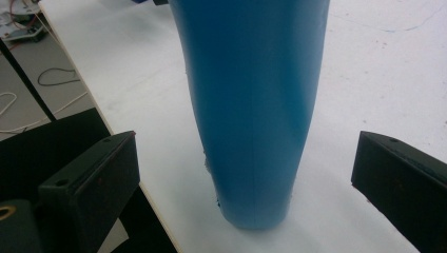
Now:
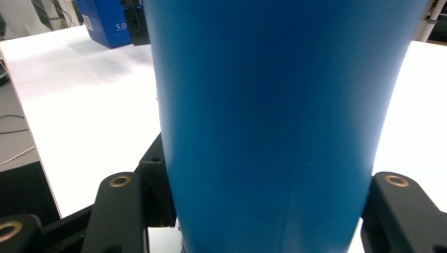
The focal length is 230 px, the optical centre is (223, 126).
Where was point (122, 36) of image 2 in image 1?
out of view
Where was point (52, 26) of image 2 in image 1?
out of view
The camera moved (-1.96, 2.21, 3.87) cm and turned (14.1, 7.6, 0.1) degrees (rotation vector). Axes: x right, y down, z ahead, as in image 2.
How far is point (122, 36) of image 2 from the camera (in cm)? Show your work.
Same point in image 1: out of view, so can't triangulate
Depth by eye ≈ 46.4 cm
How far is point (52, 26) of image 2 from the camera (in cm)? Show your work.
Same point in image 1: out of view, so can't triangulate
Depth by eye ≈ 313.2 cm
